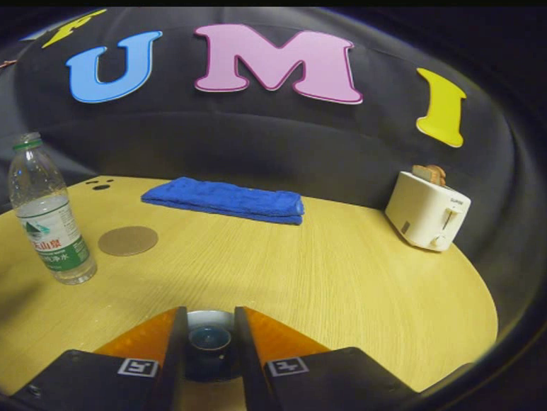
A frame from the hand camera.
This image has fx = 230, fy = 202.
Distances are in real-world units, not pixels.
distance from the spot at pixel (359, 199) to the spot at pixel (369, 266)? 32.3cm
Estimate the camera's range to the spot at pixel (49, 369). 2.5cm
How far is the spot at pixel (244, 240) from where the picture was taken? 36.5cm
Please estimate how far the spot at pixel (189, 295) lies from the spot at pixel (402, 222). 51.1cm
In this image, is the spot at pixel (189, 295) over 50cm away from the camera? no
From the camera, how far is the spot at pixel (97, 77)? 39.0cm
Tell me by how much the spot at pixel (359, 199) is farther from the camera than the spot at pixel (369, 266). 28.4cm
